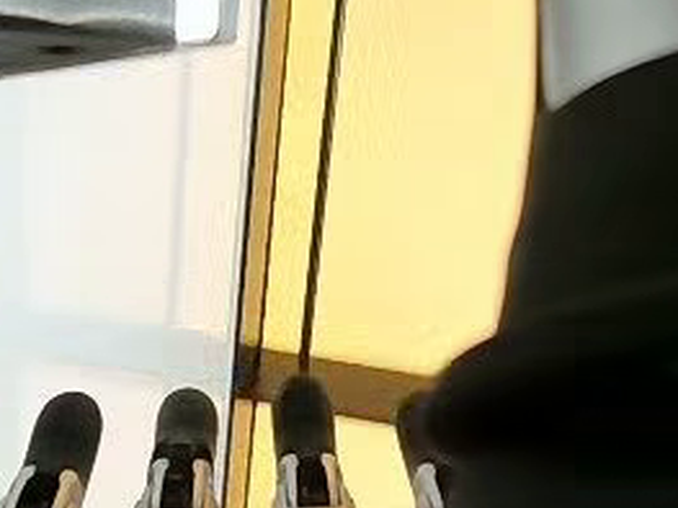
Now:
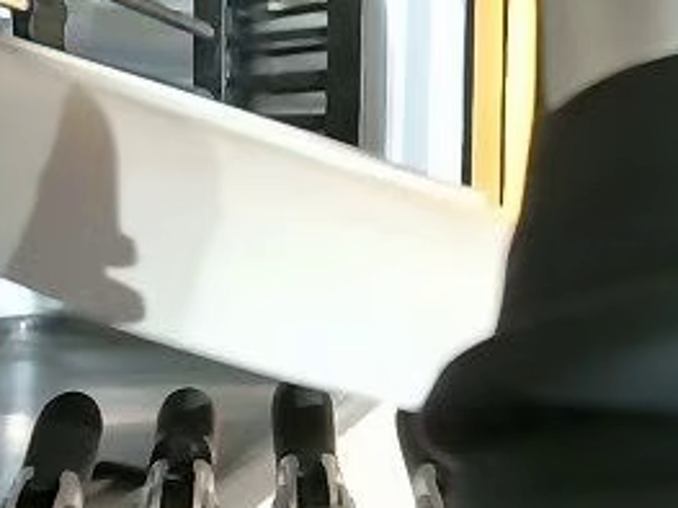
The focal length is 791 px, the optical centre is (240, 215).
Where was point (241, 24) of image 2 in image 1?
out of view
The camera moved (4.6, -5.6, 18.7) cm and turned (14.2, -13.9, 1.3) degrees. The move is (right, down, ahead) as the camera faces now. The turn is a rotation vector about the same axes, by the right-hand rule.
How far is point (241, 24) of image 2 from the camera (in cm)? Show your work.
Same point in image 1: out of view, so can't triangulate
Depth ≈ 37.7 cm
